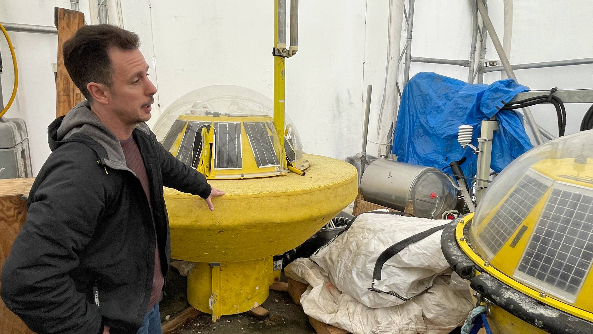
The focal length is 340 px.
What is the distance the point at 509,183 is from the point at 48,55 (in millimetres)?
3648

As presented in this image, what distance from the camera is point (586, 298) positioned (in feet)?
3.08

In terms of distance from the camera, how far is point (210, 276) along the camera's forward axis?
2211mm

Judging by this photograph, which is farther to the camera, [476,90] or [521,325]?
[476,90]

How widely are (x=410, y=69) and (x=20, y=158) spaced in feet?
16.0

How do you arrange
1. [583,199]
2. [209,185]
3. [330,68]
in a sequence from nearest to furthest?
1. [583,199]
2. [209,185]
3. [330,68]

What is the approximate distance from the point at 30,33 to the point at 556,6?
660 centimetres

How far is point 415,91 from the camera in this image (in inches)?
179

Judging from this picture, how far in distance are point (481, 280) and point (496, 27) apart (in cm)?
575

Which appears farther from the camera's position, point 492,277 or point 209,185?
point 209,185

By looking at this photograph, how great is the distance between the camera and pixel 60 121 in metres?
1.04

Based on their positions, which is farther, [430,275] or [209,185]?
[430,275]

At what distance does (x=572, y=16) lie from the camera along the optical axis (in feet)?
15.8

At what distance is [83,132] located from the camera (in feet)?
3.05

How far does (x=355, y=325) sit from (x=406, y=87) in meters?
3.54

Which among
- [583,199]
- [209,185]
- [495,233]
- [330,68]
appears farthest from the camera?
[330,68]

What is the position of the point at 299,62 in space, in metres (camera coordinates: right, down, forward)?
(0.04, -1.29, 4.17)

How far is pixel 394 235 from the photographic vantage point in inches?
84.1

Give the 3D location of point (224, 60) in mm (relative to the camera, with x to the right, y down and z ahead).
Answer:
(-788, -1167, 3697)

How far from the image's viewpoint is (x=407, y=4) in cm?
493

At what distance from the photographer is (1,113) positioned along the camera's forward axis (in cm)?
212

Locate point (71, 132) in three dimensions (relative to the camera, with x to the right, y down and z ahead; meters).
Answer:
(-0.63, -0.10, 0.94)

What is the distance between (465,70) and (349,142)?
2712 millimetres
